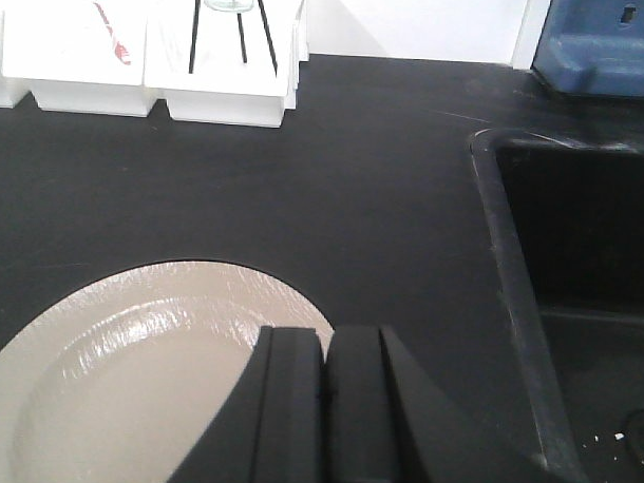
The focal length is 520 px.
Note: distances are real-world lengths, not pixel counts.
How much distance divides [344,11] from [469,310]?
1.608 feet

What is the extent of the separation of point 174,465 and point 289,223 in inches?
9.46

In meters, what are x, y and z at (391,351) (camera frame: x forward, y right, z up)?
(0.107, 0.014, -0.022)

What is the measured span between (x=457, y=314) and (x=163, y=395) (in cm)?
22.3

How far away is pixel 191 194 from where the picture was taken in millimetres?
514

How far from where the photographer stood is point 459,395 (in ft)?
1.18

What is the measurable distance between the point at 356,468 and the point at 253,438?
1.6 cm

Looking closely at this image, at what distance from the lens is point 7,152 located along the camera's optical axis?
0.56 metres

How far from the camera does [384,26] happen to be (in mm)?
729

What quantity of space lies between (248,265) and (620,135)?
461mm

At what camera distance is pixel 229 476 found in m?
0.07

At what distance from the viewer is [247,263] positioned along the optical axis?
44.5cm

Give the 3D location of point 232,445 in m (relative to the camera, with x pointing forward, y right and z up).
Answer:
(0.077, -0.013, -0.030)

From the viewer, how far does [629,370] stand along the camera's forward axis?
69.9 centimetres

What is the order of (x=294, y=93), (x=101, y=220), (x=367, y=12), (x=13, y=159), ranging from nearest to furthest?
(x=101, y=220), (x=13, y=159), (x=294, y=93), (x=367, y=12)

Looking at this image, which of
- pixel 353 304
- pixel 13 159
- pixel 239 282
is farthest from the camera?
pixel 13 159

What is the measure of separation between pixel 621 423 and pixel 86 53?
2.659 ft

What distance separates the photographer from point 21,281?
428 mm

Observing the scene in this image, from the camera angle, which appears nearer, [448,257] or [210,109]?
[448,257]

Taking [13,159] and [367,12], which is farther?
[367,12]

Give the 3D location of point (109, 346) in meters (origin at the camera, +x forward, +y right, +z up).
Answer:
(0.346, -0.138, -0.068)

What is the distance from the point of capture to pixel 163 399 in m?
0.33

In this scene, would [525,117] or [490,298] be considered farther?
[525,117]
